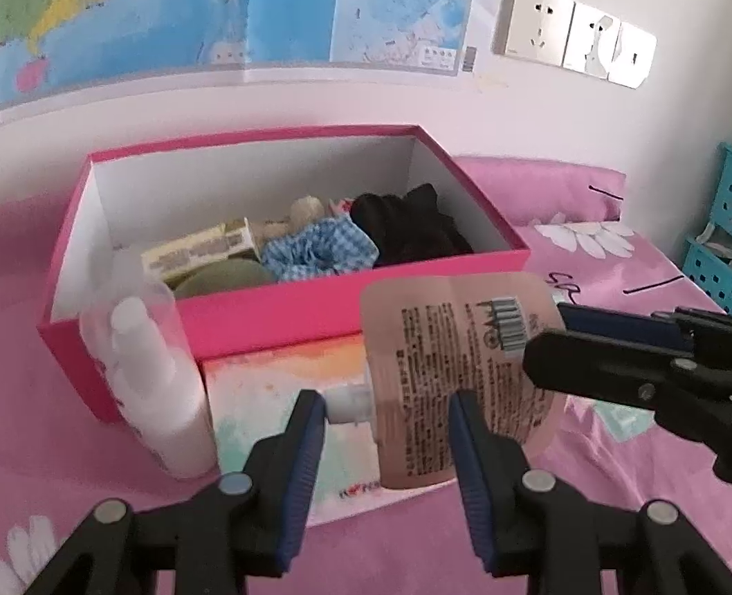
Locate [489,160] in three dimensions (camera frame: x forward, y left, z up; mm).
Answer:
(459, -141, 158)

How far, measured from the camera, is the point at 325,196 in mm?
378

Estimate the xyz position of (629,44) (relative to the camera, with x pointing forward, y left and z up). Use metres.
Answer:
(0.397, -0.335, 0.327)

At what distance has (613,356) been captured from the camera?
10.4 cm

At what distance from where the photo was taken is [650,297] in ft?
1.252

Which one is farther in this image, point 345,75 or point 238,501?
point 345,75

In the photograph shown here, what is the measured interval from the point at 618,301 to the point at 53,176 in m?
0.569

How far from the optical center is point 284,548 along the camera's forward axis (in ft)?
0.226

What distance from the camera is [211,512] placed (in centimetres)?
7.1

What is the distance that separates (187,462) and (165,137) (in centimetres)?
28.6

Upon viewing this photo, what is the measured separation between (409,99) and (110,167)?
0.286m

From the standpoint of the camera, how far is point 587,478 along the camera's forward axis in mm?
231

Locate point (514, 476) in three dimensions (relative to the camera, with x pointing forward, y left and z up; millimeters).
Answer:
(81, -31, -38)

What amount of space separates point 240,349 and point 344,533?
0.369ft

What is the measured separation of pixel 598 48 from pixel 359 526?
0.543 meters

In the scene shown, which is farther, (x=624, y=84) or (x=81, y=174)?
(x=624, y=84)

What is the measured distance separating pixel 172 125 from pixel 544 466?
402 mm

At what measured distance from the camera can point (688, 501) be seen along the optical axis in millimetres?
212

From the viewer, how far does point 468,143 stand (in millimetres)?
447

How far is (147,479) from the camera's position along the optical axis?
8.05 inches

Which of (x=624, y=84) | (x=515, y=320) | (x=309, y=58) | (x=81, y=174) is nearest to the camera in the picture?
(x=515, y=320)

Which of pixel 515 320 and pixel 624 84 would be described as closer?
pixel 515 320

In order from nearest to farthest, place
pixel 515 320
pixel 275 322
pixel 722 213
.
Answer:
pixel 515 320, pixel 275 322, pixel 722 213
